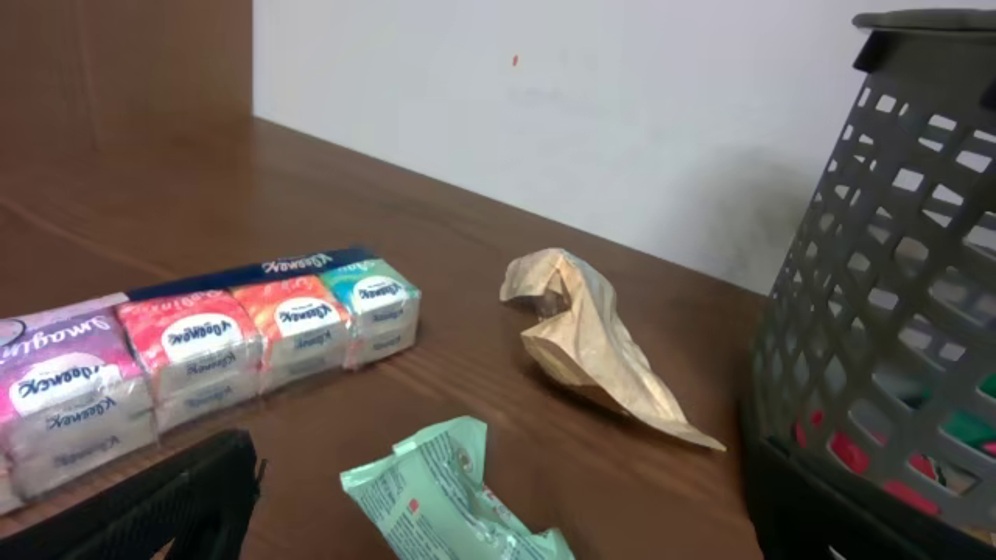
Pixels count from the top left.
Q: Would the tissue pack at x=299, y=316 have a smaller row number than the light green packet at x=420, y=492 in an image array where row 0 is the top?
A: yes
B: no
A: A
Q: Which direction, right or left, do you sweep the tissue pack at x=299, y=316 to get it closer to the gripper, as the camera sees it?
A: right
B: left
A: A
